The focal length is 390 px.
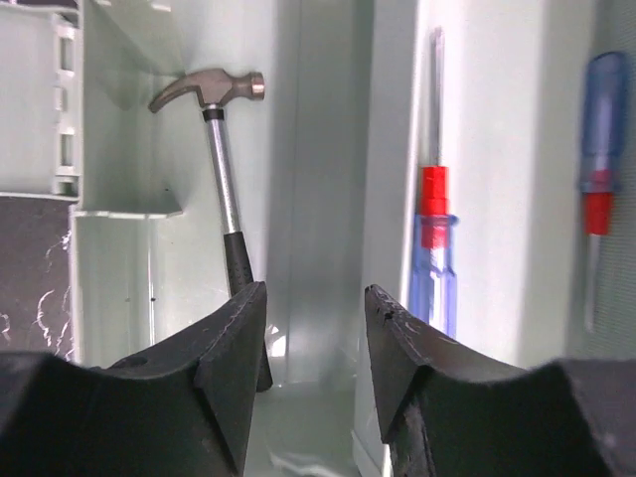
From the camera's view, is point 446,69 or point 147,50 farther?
point 147,50

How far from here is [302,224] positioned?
1.040ft

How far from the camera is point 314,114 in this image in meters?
0.310

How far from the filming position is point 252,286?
138mm

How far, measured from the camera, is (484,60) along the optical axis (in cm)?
21.1

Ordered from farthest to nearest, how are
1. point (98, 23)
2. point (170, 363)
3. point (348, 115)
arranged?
point (348, 115) → point (98, 23) → point (170, 363)

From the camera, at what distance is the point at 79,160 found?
0.176 metres

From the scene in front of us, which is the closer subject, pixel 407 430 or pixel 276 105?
pixel 407 430

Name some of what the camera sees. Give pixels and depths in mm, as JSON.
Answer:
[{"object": "screwdriver", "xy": [434, 199], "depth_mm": 192}, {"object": "hammer", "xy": [222, 149], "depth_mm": 290}]

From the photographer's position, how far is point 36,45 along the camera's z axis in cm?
18.0

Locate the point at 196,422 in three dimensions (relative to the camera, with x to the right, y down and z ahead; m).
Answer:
(-0.022, 0.032, 0.067)

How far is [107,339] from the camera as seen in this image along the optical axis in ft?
0.711

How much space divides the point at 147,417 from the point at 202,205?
0.260m

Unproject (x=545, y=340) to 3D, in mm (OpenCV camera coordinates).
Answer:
(142, 62, 242)

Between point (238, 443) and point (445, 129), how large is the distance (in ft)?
0.584

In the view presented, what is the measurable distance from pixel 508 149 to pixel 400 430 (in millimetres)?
187

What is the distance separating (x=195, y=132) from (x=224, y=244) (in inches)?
3.46

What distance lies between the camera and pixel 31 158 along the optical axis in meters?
0.183
